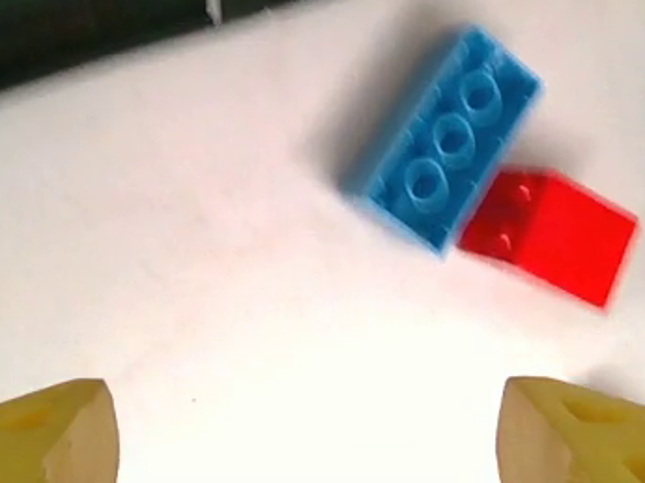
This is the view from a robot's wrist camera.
Based on the image, is the small red brick near [548, 234] more than 1 centimeter across? (yes/no)
yes

Toward which side of the frame must the flat blue studded brick near [442, 145] be moved to get to the small red brick near [548, 234]? Say left or right.
right

If someone slid the flat blue studded brick near [442, 145] over to the small red brick near [548, 234], would it travel up or down in the frame?
down

